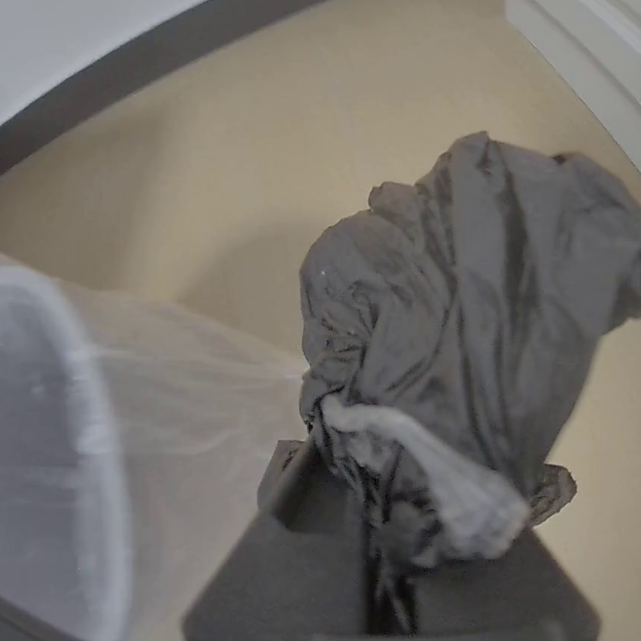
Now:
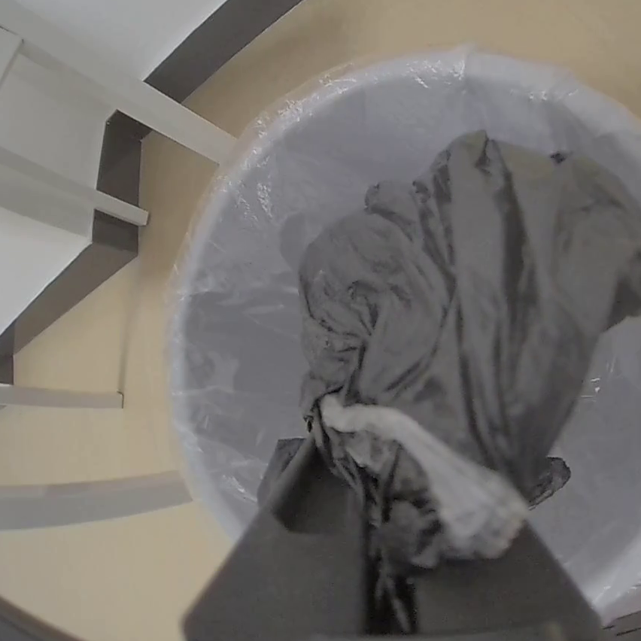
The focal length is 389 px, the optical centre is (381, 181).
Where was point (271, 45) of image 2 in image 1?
[102, 131]
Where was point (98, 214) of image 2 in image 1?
out of view
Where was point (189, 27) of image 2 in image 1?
[30, 96]
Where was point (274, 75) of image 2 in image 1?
[94, 169]
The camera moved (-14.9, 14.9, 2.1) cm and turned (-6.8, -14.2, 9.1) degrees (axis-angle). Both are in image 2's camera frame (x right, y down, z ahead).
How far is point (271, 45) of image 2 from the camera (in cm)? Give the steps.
In image 1: (102, 131)
Lens distortion: too large to triangulate
Estimated depth ≈ 67.0 cm
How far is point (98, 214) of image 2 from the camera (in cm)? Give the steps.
In image 1: out of view, so can't triangulate
Estimated depth ≈ 59.5 cm
